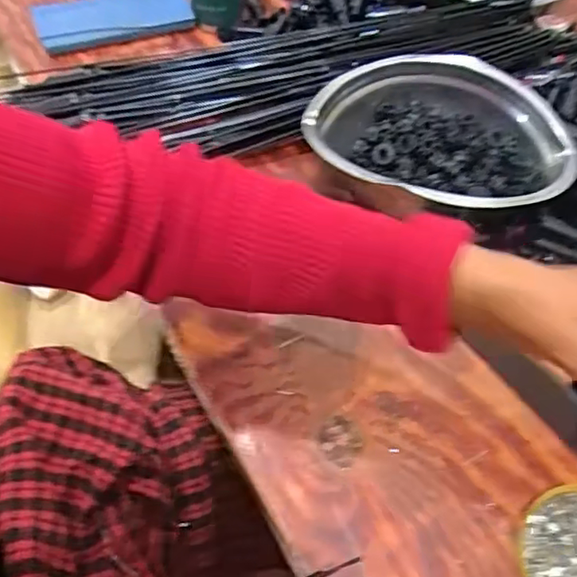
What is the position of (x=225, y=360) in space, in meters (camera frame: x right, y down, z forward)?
(-0.043, 0.049, 0.405)

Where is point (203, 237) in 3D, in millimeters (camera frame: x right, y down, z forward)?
(-45, -27, 311)

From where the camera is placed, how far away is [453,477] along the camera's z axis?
357 millimetres

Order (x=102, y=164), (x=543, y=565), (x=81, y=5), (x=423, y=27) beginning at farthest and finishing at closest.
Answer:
(x=81, y=5) → (x=423, y=27) → (x=543, y=565) → (x=102, y=164)

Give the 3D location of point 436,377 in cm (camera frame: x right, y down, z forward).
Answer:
(10.2, 6.1, 39.6)

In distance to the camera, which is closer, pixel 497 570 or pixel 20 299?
pixel 497 570

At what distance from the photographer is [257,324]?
1.400 feet

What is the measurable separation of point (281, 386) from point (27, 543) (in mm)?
213

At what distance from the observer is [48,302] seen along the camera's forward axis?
1.089 metres

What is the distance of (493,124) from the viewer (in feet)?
1.643

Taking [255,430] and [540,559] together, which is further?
[255,430]

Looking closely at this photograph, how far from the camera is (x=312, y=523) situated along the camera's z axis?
1.119ft

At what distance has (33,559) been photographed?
1.391 ft

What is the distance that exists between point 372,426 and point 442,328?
108mm

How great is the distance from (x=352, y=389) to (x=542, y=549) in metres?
0.144

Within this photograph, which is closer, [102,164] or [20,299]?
[102,164]

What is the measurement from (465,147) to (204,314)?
257 millimetres

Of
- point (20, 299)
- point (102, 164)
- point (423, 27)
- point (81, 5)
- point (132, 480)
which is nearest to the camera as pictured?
point (102, 164)

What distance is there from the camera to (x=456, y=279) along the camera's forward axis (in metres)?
0.271

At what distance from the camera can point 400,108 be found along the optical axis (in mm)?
526

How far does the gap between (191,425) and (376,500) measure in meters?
0.271

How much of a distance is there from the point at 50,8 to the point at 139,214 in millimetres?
483

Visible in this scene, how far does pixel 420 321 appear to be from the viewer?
0.302m
